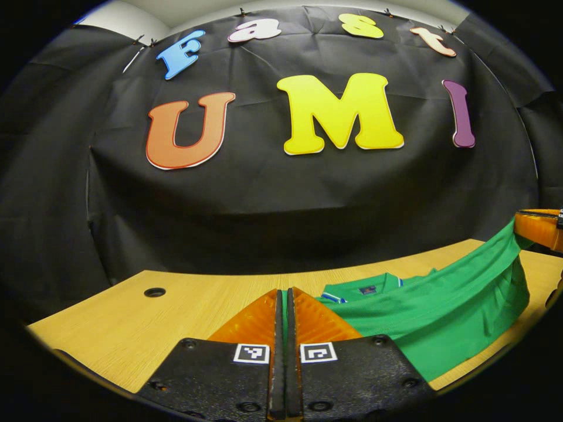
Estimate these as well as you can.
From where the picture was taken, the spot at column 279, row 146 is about 54.3 centimetres away.
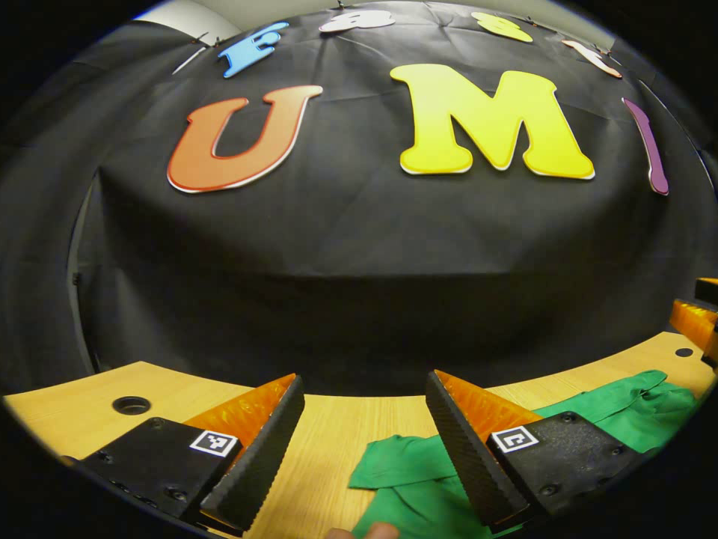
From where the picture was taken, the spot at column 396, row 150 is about 34.2 centimetres away.
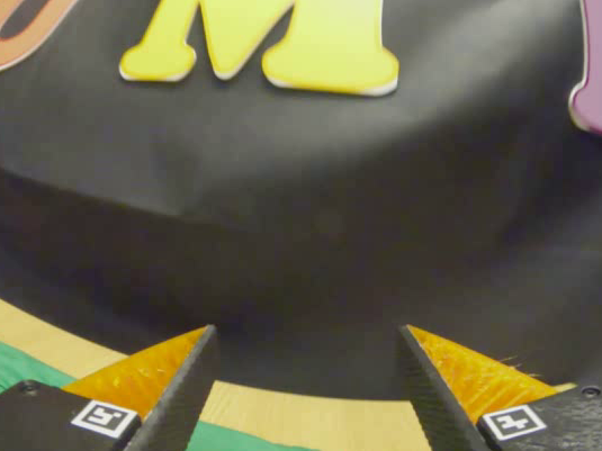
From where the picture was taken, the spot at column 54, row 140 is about 43.3 centimetres away.
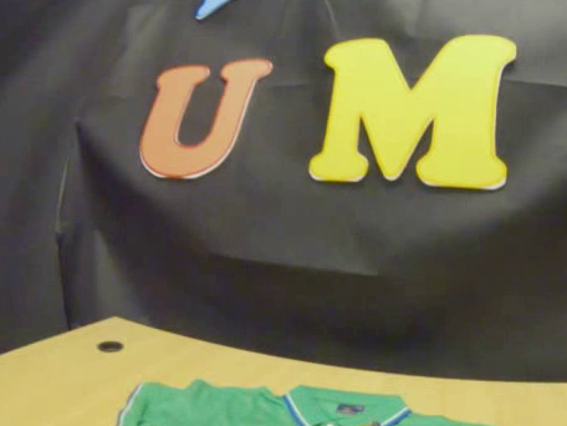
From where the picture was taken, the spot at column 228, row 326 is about 79.0 centimetres away.
